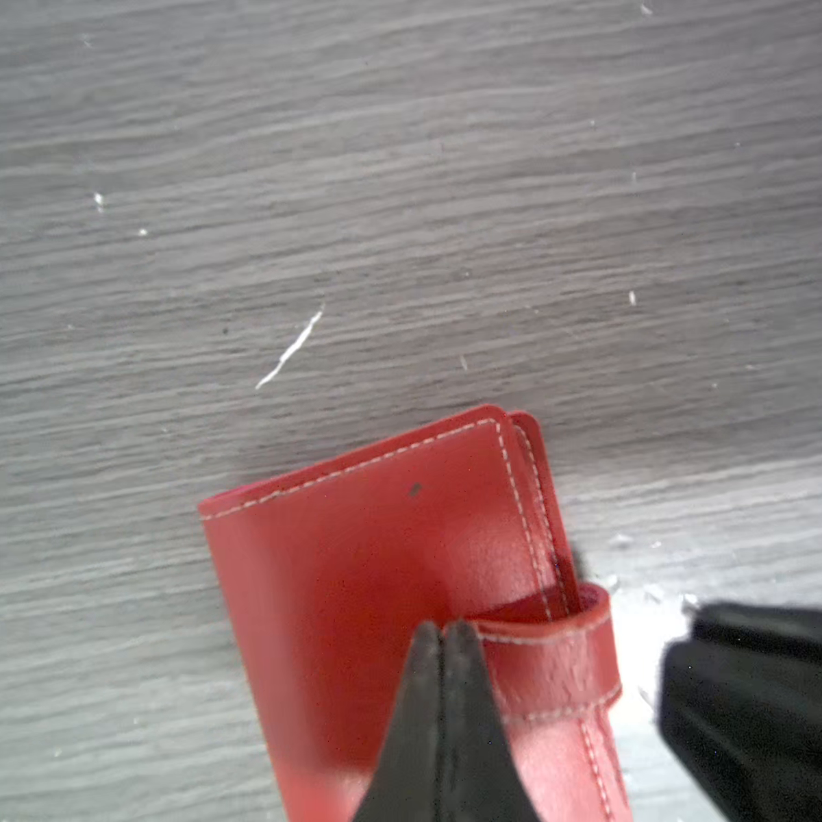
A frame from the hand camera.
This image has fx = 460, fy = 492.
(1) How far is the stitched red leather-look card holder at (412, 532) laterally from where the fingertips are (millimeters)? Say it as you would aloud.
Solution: Three millimetres left
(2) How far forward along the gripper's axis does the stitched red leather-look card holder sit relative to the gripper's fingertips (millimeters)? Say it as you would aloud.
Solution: Seven millimetres
